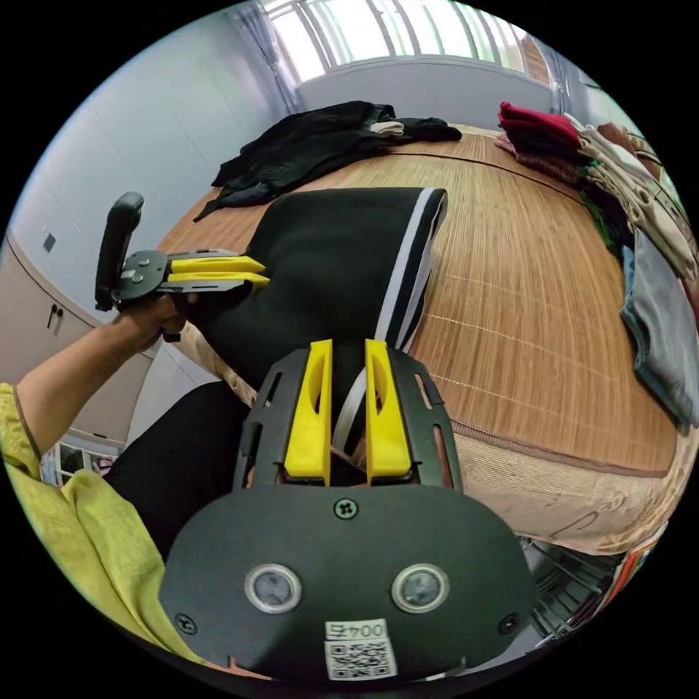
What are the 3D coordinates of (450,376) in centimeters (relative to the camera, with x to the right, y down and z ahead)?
(9.2, 1.9, 17.6)

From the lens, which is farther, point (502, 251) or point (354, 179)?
point (354, 179)

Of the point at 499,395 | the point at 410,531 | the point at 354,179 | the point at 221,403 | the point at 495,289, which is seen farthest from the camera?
the point at 354,179

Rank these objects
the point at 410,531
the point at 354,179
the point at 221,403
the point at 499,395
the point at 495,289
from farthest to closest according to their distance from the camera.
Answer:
1. the point at 354,179
2. the point at 221,403
3. the point at 495,289
4. the point at 499,395
5. the point at 410,531

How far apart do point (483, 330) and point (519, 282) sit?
0.323 ft

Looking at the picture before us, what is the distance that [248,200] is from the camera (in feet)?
1.570

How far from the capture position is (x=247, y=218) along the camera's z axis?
44.9cm

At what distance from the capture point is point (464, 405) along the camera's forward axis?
0.163 meters

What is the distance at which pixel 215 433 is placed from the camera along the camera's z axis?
24.2 centimetres

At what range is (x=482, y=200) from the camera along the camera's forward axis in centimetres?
27.0

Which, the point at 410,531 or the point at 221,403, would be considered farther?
the point at 221,403

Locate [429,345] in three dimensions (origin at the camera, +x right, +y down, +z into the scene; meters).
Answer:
(0.077, -0.010, 0.194)

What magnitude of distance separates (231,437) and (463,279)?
37.1 cm

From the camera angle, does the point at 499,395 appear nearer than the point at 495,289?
Yes

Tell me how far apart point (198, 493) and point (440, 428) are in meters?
0.325

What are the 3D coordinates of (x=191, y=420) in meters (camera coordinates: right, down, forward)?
(-0.241, 0.097, 0.240)

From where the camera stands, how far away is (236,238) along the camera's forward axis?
16.07 inches

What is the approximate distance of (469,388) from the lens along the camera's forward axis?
16.7 centimetres

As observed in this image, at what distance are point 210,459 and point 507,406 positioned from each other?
363 millimetres

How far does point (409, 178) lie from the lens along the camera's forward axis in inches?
13.68

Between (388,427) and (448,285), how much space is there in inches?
8.13

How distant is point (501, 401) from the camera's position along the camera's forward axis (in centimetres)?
15.3

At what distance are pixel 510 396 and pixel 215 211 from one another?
3.593 ft
